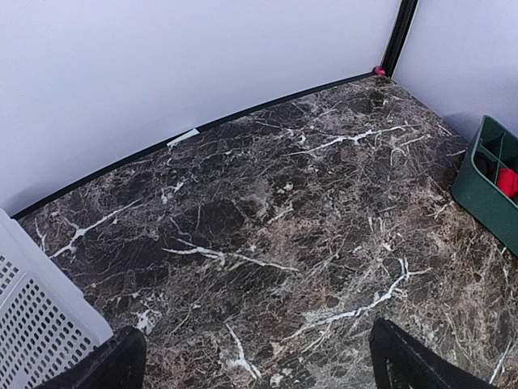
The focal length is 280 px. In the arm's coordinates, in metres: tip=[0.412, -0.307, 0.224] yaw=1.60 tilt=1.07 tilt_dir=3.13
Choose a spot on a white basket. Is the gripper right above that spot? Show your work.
White basket: pixel (51, 328)
Spot straight below the gripper: (246, 365)
Gap right in the image: about -0.242 m
Gap up in the image: about 0.011 m
Image right, in the arm's axes = (cos(yaw), sin(yaw)) = (cos(1.60), sin(1.60)) = (-0.029, 1.000)
Image up, in the arm's axes = (-sin(yaw), cos(yaw)) = (-1.000, -0.029)
Move = gap right * image right + gap up * image up = -0.242 * (-0.029, 1.000) + 0.011 * (-1.000, -0.029) = (-0.004, -0.242) m
Goal = tip + move = (0.412, -0.307) + (-0.004, -0.242) = (0.408, -0.549) m
Length of the move = sqrt((-0.004)^2 + (-0.242)^2) = 0.242 m
Lined up (within 0.02 m)? 0.242 >= 0.02, so no
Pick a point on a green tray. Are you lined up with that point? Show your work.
Green tray: pixel (473, 190)
Spot straight below the gripper: (246, 365)
Gap right in the image: about 0.359 m
Gap up in the image: about 0.200 m
Image right, in the arm's axes = (cos(yaw), sin(yaw)) = (cos(1.60), sin(1.60)) = (-0.029, 1.000)
Image up, in the arm's axes = (-sin(yaw), cos(yaw)) = (-1.000, -0.029)
Move = gap right * image right + gap up * image up = 0.359 * (-0.029, 1.000) + 0.200 * (-1.000, -0.029) = (-0.210, 0.353) m
Goal = tip + move = (0.412, -0.307) + (-0.210, 0.353) = (0.202, 0.046) m
Length of the move = sqrt((-0.210)^2 + 0.353^2) = 0.411 m
Lined up (within 0.02 m)? 0.411 >= 0.02, so no
